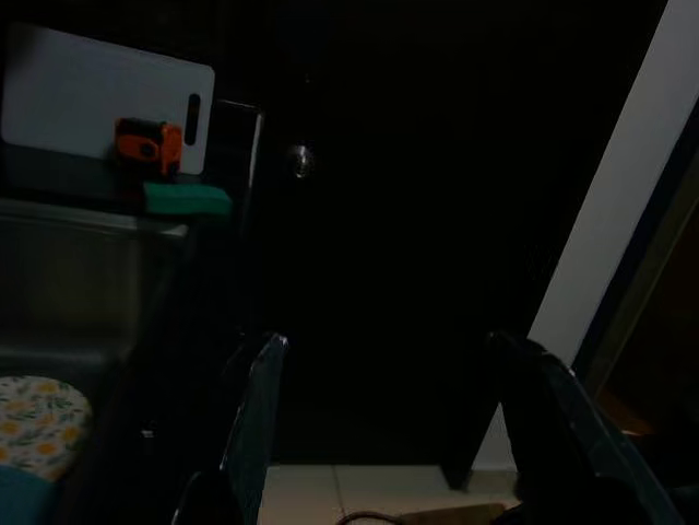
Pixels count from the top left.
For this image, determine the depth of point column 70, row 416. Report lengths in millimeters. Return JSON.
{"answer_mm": 451}
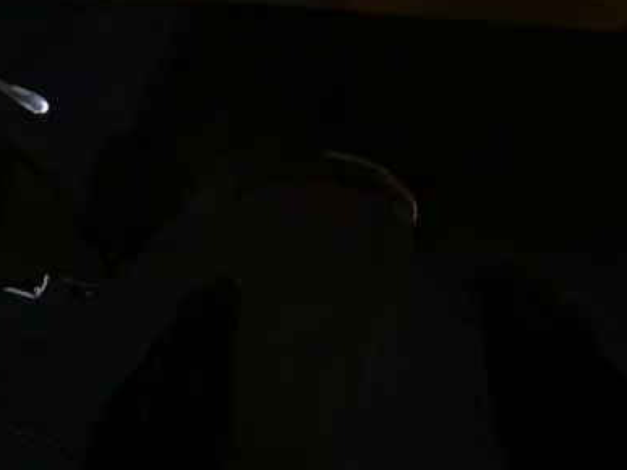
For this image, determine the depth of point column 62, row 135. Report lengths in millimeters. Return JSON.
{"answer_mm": 651}
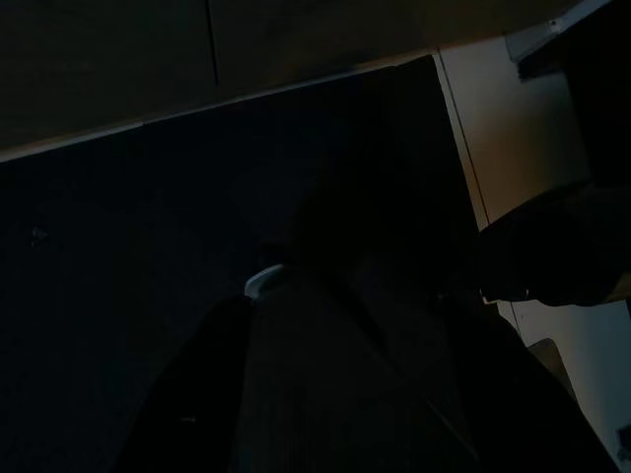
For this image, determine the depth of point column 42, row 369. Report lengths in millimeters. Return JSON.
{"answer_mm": 569}
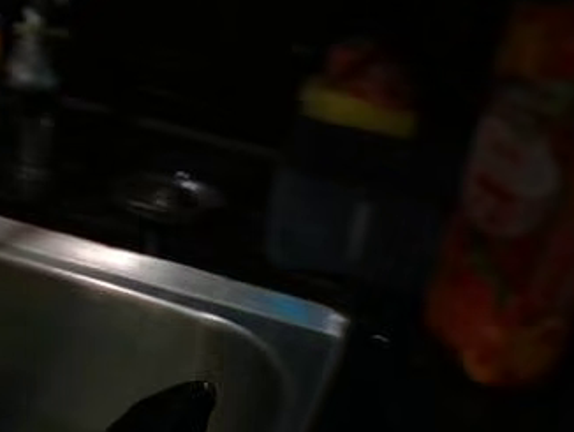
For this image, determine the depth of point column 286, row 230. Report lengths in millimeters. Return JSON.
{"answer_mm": 513}
